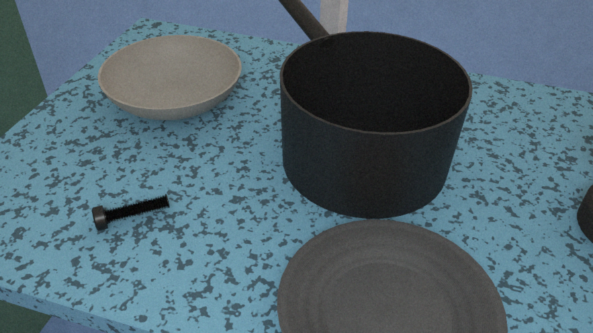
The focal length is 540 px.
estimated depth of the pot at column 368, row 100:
27.7 inches
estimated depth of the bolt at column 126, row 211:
21.8 inches
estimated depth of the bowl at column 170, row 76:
30.2 inches
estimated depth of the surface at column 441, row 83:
24.7 inches
